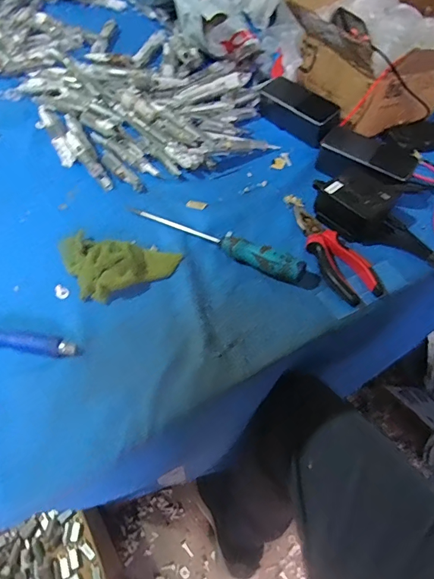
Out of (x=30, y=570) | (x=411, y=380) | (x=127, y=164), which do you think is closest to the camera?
(x=127, y=164)

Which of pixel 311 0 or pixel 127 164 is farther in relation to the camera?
pixel 311 0

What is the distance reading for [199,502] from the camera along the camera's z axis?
90.6 centimetres

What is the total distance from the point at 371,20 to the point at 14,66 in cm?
62.1

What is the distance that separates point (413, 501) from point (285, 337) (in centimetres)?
22.7

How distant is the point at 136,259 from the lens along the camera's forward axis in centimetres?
47.1

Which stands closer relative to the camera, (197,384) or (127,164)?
(197,384)

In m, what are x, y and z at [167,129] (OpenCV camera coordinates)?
(-0.072, -0.233, 0.595)

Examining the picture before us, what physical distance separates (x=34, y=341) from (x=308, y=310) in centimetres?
29.7

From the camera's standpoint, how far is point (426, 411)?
3.112 feet

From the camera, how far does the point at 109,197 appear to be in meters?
0.558

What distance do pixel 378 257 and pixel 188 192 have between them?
26.2cm

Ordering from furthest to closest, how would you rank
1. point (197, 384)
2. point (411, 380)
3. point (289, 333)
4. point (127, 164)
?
point (411, 380)
point (127, 164)
point (289, 333)
point (197, 384)

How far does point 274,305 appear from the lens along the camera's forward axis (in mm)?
465

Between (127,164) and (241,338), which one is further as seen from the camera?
(127,164)

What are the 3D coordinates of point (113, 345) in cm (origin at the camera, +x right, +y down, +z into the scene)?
(-10.8, 5.8, 42.5)

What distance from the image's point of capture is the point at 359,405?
1.046 meters

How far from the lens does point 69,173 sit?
22.87 inches

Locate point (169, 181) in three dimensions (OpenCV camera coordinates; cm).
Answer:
(-6.6, -15.1, 56.7)

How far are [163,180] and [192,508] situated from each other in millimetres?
722

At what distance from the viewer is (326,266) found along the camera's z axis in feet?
1.602

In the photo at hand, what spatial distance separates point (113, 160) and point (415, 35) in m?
0.503

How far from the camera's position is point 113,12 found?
914 millimetres
